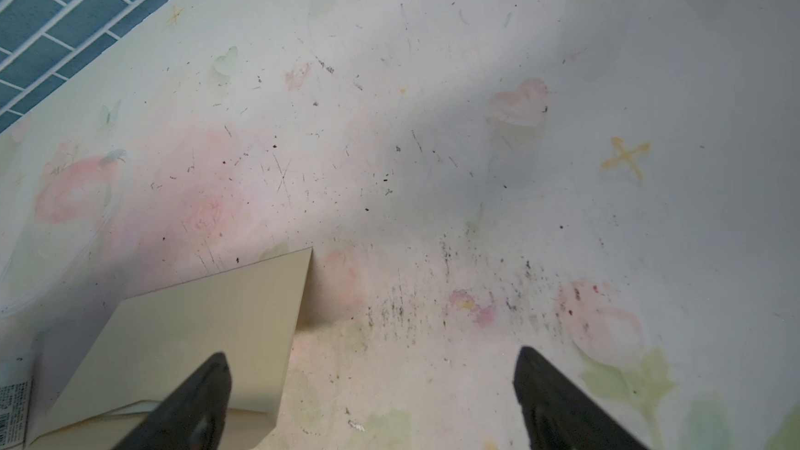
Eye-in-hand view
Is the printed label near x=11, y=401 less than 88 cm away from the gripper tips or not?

Yes.

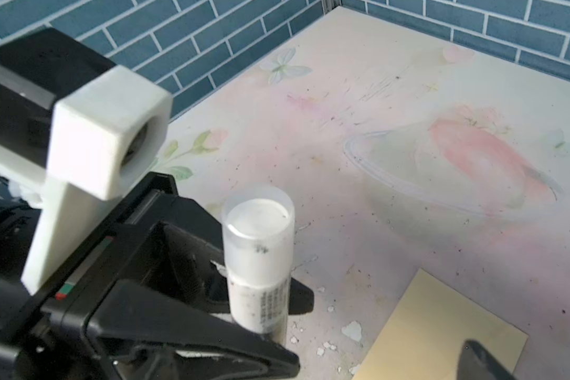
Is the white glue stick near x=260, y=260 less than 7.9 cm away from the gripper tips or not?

Yes.

